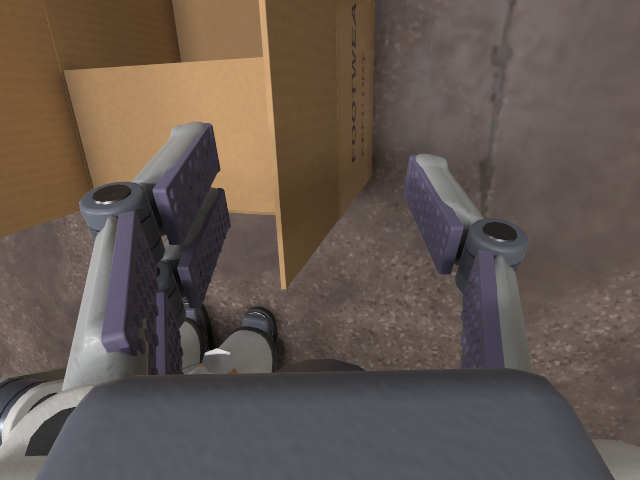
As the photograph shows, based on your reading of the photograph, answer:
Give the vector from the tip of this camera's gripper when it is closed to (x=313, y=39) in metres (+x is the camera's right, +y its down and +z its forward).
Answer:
(-0.003, -0.137, 0.147)

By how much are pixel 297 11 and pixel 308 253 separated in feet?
0.571

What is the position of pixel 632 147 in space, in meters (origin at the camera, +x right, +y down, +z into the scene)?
(0.434, -0.128, 0.511)

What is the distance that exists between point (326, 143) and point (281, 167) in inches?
4.39

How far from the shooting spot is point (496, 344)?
7.0 centimetres

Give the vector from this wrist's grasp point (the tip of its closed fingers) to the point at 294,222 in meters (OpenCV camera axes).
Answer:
(-0.017, 0.003, 0.135)

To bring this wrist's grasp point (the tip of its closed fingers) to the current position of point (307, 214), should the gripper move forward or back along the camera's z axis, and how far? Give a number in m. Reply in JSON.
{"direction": "forward", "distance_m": 0.164}

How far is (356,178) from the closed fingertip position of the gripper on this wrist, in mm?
368

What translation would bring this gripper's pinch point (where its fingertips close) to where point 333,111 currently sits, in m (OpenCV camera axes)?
(0.015, -0.107, 0.219)

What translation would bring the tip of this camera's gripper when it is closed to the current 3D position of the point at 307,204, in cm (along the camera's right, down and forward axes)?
(-0.8, -1.3, 16.2)

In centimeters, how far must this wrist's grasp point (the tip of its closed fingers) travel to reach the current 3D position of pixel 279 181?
10.8

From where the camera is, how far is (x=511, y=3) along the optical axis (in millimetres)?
491

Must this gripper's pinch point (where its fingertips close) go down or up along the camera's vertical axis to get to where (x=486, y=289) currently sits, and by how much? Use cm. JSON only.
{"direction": "down", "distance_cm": 2.6}

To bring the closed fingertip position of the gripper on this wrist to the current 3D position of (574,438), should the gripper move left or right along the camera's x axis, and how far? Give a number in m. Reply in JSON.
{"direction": "right", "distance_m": 0.016}

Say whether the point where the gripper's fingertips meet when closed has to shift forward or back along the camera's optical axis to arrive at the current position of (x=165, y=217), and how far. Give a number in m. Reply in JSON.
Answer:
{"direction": "back", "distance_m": 0.035}

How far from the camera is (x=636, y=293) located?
576 millimetres

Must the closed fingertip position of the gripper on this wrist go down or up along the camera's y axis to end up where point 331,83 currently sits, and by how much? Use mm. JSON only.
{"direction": "up", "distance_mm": 128}

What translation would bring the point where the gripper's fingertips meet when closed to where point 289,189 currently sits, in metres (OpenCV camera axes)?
(-0.019, -0.019, 0.121)

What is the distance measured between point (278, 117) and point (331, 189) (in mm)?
146

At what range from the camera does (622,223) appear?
1.796 ft
